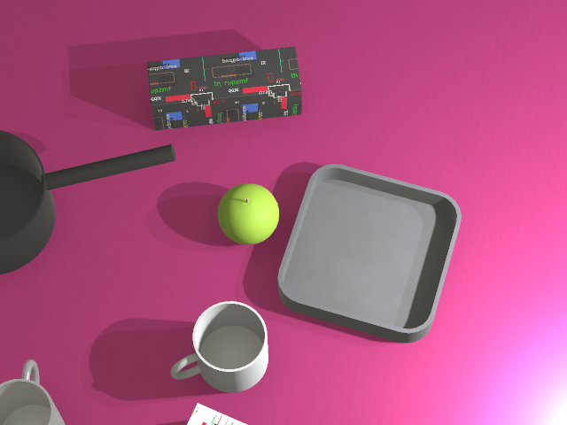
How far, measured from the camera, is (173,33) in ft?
6.338

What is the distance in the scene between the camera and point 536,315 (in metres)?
1.752

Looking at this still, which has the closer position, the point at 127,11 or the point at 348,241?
the point at 348,241

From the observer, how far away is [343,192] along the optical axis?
5.981ft

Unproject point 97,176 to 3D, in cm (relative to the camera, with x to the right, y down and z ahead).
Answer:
(-23.5, -4.5, 172.9)

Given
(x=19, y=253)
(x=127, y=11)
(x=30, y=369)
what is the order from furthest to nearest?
1. (x=127, y=11)
2. (x=19, y=253)
3. (x=30, y=369)

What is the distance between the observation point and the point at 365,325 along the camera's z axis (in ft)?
5.643

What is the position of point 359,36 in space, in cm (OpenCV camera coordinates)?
(10.7, -24.8, 192.8)

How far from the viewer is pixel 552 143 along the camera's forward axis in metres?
1.855

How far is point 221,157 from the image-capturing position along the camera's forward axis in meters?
1.850

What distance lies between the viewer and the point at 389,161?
6.054ft

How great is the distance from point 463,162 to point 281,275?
1.008 feet

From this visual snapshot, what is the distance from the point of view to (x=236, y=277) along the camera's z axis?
5.828 feet

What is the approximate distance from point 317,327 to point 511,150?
367 millimetres

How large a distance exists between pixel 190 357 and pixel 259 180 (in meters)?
0.295

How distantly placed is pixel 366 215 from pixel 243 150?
19.2 centimetres

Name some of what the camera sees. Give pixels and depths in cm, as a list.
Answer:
- tray (369, 253): 178.6 cm
- box (225, 88): 181.4 cm

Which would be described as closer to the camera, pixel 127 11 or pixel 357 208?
pixel 357 208
